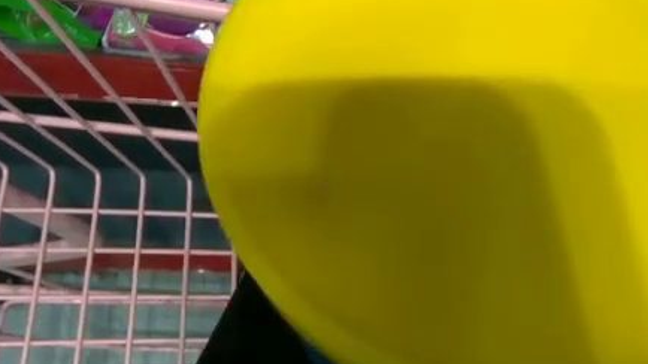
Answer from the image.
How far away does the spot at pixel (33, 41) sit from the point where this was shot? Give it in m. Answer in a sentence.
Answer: The spot at pixel (33, 41) appears at a camera distance of 0.382 m.
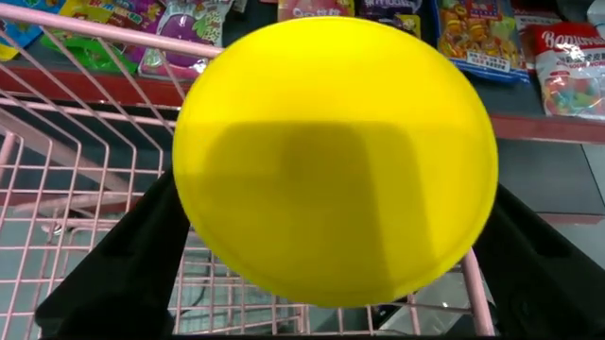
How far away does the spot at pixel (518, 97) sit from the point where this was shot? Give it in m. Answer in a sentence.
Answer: The spot at pixel (518, 97) appears at a camera distance of 0.495 m.
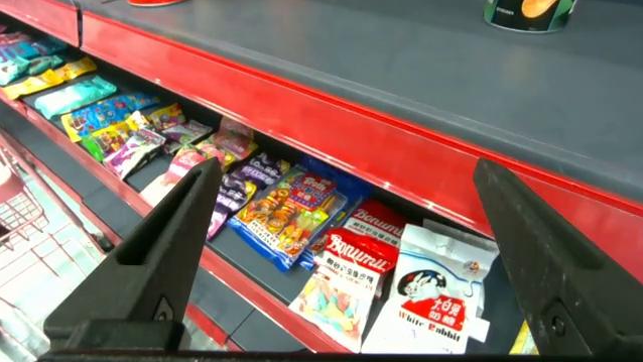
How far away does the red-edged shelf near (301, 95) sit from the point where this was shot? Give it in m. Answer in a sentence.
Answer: The red-edged shelf near (301, 95) appears at a camera distance of 0.214 m.
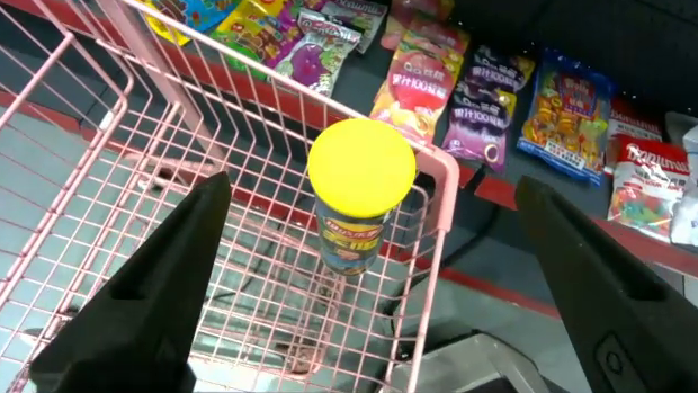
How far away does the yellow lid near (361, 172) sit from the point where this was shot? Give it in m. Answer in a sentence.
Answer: The yellow lid near (361, 172) appears at a camera distance of 0.236 m.
